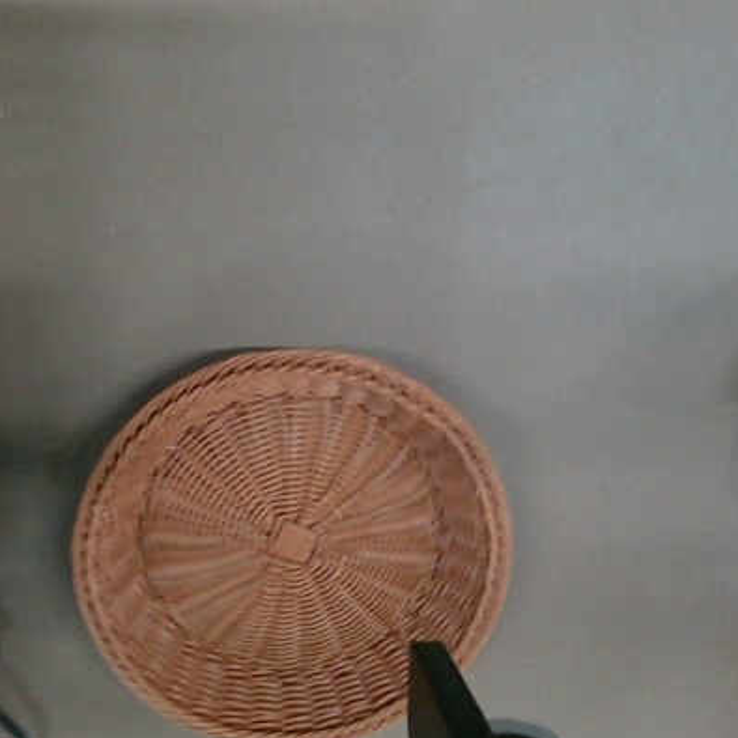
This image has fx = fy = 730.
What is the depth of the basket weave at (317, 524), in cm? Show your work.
Real span ~ 28.8 cm
Edges: (124, 677), (458, 415)
Span in pixels = sqrt((458 - 124)**2 + (677 - 415)**2) = 424 px
Distance = focal length * real span / span in pixels = 730 * 28.8 / 424 = 49.6 cm
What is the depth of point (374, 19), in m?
0.452
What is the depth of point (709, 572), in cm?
57.3
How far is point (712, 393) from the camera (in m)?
0.533
